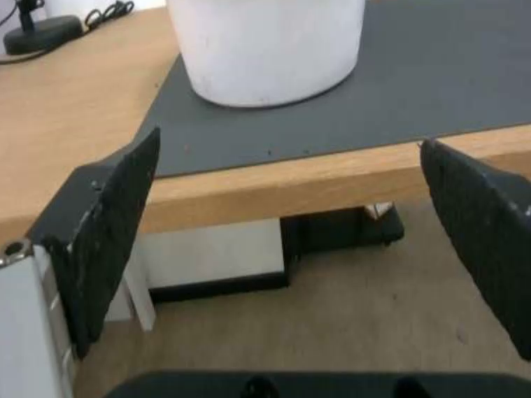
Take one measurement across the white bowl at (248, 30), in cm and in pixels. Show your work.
Physical size ≈ 17.6 cm
Edges: (179, 47), (363, 3)
Size in pixels = √((363 − 179)² + (47 − 3)²) = 189 px
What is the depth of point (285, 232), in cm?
115.7
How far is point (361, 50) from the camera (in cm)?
39.9
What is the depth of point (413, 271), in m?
1.158
